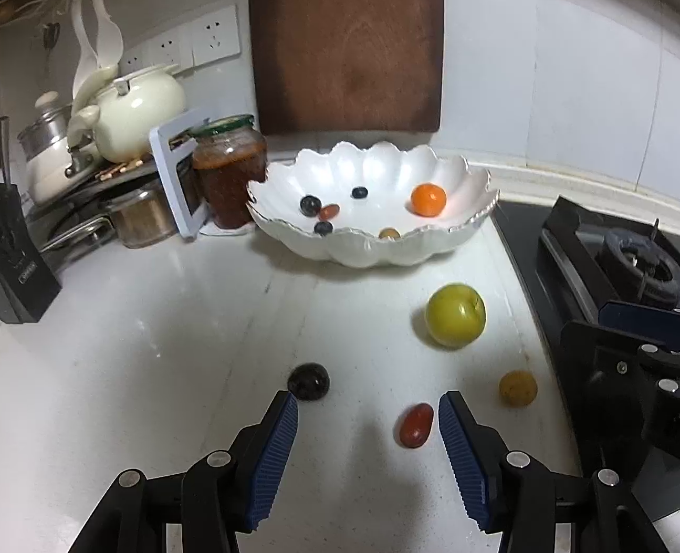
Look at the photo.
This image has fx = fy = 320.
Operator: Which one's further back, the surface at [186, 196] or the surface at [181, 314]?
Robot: The farther one is the surface at [186, 196].
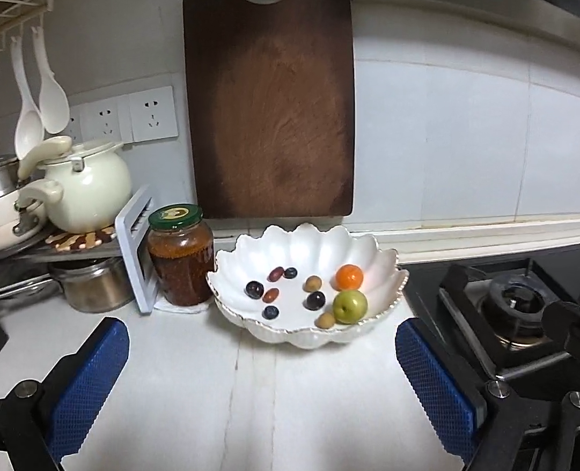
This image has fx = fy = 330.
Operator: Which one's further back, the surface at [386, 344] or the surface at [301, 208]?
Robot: The farther one is the surface at [301, 208].
